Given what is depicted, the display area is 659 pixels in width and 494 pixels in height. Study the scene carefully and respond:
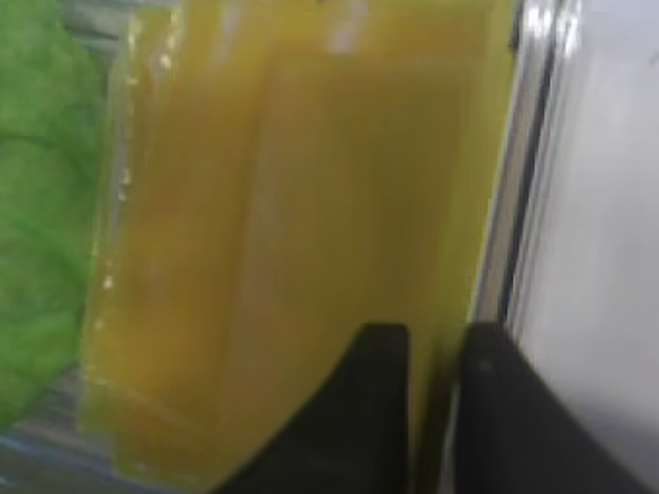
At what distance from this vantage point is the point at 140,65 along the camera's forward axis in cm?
18.4

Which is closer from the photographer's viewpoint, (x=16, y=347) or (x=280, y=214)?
(x=280, y=214)

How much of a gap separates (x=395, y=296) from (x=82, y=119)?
8.2 centimetres

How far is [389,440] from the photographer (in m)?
0.093

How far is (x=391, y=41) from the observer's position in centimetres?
15.3

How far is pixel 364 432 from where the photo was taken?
0.089m

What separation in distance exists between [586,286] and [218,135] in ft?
0.253

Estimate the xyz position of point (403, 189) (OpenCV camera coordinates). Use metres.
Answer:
(0.012, -0.009, 0.150)

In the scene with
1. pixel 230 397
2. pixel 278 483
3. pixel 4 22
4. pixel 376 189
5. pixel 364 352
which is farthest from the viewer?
pixel 4 22

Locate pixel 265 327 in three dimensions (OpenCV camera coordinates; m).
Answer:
(-0.011, 0.014, 0.168)

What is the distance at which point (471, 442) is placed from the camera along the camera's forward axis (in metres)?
0.098

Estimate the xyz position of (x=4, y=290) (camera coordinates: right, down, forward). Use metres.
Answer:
(-0.066, 0.009, 0.206)

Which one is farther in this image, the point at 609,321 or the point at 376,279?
the point at 609,321

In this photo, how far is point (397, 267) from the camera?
0.151 meters

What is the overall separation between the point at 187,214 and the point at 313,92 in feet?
0.115

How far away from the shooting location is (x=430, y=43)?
5.90 inches

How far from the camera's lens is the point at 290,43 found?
162 millimetres

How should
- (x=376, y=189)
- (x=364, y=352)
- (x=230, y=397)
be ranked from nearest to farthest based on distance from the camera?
(x=364, y=352) → (x=376, y=189) → (x=230, y=397)

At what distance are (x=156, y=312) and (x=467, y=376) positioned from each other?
90 mm

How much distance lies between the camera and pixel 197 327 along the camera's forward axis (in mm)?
175

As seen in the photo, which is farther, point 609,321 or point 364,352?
point 609,321
